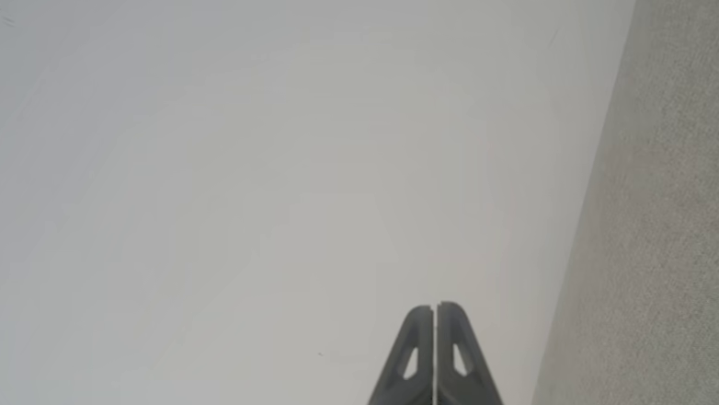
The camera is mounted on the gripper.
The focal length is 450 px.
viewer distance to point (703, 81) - 21.2 centimeters
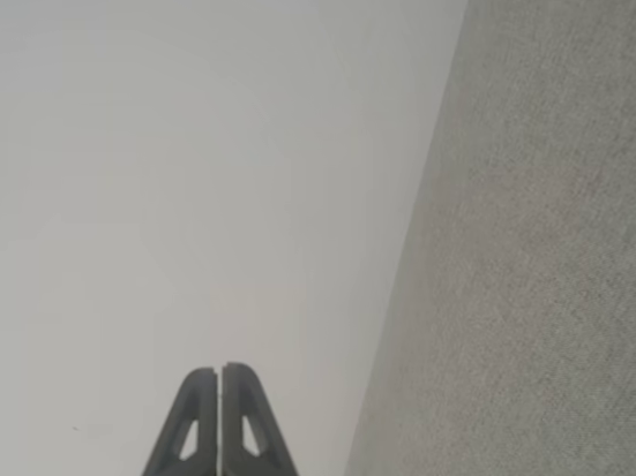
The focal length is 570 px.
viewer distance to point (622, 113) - 21.6 centimeters
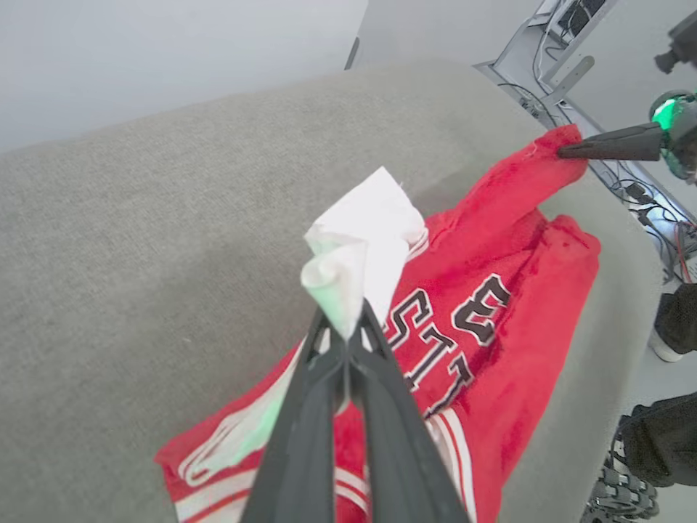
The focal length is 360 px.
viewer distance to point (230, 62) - 47.7 centimeters
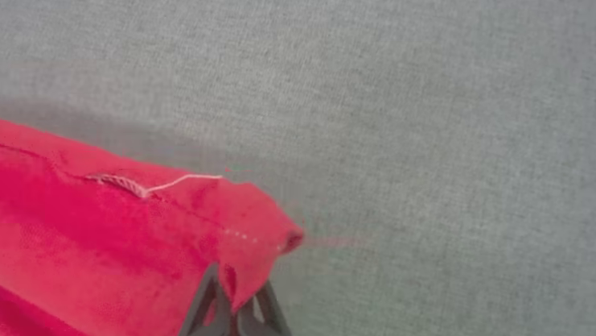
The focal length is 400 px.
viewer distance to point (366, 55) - 22.0 centimeters
